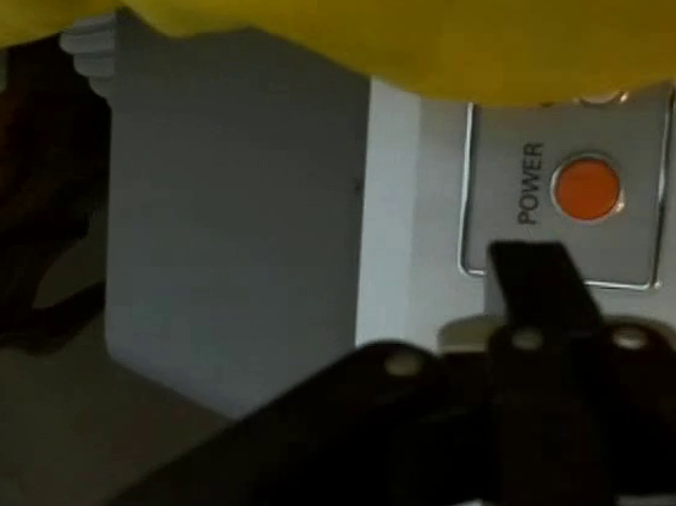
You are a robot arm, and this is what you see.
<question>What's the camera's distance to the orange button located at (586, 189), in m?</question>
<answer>0.215 m</answer>
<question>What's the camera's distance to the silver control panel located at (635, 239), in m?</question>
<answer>0.216 m</answer>
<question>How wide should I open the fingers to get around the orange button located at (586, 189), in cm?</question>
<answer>1.6 cm</answer>
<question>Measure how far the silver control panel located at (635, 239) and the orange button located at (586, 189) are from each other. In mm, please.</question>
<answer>17 mm</answer>
